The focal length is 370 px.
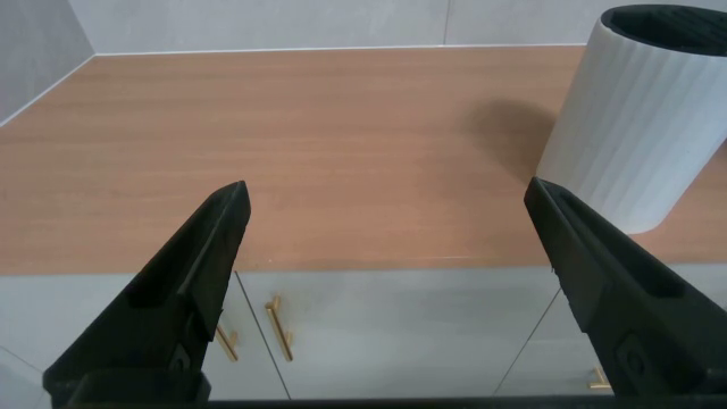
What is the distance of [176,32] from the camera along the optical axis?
0.812 m

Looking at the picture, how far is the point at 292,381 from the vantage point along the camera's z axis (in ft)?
2.357

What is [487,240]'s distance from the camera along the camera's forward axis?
44.1 cm

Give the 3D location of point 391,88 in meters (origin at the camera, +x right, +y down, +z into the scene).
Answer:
(0.056, -0.233, 0.714)

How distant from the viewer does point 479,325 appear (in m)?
0.552

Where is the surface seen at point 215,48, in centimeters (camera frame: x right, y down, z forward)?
(-34.0, -36.8, 84.1)

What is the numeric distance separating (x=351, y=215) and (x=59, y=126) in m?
0.553

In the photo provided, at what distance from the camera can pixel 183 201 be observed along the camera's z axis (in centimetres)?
49.0

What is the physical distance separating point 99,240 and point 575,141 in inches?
22.60

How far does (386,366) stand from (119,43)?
90.8 cm

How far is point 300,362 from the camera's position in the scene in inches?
25.36

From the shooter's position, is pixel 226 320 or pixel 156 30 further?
pixel 156 30

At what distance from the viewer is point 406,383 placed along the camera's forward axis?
0.761 meters

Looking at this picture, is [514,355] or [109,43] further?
[109,43]

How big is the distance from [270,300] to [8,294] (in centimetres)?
31.2

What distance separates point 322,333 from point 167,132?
16.31 inches

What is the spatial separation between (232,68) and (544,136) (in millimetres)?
628

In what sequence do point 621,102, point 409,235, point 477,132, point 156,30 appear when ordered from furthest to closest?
point 156,30
point 477,132
point 409,235
point 621,102

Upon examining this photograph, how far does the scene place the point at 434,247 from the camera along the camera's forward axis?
434 millimetres

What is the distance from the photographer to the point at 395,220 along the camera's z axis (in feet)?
1.521

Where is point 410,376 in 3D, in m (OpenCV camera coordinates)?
(0.095, 0.334, 0.722)

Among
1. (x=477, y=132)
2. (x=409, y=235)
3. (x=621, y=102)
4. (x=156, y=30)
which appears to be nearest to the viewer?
(x=621, y=102)

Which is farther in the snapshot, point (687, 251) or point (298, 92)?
point (298, 92)
